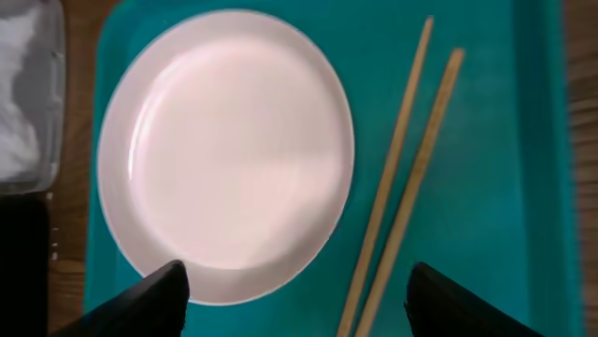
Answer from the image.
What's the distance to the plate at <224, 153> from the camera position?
Approximately 0.212 m.

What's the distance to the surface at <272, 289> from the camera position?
Approximately 0.177 m.

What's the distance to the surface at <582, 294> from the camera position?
Approximately 0.149 m.

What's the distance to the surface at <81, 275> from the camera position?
Approximately 0.250 m.

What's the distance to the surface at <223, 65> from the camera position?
Approximately 0.217 m.

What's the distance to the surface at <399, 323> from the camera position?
Approximately 0.171 m.

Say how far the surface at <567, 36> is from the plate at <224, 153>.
Approximately 0.210 m.

